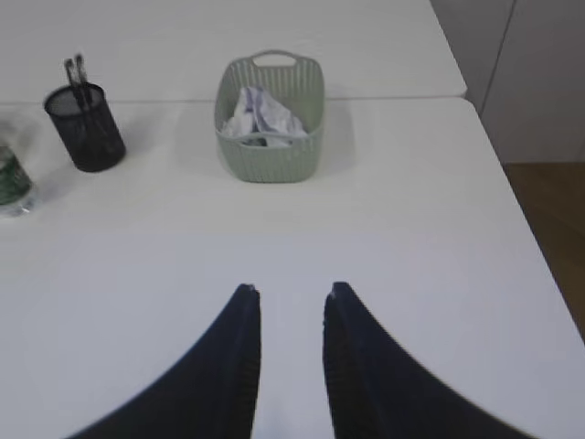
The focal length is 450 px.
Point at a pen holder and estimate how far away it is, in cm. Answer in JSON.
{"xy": [86, 127], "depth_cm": 63.0}
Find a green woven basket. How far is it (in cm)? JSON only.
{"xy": [297, 84], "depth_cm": 73.9}
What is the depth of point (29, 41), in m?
0.997
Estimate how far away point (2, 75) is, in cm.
90.2
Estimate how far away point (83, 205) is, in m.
0.642
